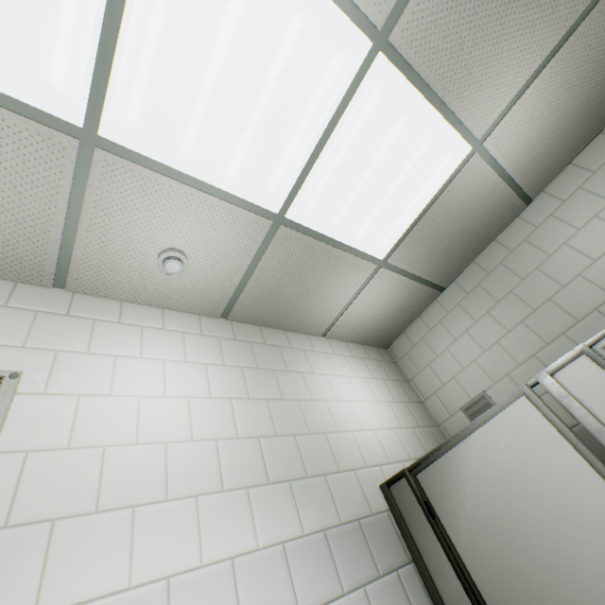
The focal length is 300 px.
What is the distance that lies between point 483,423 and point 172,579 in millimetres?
1410

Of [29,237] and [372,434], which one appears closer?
[29,237]

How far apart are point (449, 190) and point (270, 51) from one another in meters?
1.51

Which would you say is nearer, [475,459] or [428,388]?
[475,459]

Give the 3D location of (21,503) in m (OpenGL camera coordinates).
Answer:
(-0.96, -0.69, -1.04)

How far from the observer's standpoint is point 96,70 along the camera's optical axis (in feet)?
3.96

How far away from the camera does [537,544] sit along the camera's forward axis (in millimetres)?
1186

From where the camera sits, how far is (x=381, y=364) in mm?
3121

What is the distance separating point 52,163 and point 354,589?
7.77 ft

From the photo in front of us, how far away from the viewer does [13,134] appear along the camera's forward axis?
124 cm

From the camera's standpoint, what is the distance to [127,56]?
3.93ft

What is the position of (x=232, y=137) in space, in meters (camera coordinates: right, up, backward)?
(-0.35, 0.82, -1.51)

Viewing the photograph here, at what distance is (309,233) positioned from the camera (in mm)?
2066

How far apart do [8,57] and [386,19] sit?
154 centimetres

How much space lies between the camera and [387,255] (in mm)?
2457

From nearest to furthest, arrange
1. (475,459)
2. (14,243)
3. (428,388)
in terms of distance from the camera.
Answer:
(475,459), (14,243), (428,388)

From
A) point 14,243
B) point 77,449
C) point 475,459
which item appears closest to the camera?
point 77,449

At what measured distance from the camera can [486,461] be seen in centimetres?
137

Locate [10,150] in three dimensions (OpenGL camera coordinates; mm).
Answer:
(-1228, 639, -1273)

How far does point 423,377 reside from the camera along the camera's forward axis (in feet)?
10.0

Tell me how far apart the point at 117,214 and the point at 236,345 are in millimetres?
1098

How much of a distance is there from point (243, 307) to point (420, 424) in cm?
186

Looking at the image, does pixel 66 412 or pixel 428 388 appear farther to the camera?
pixel 428 388
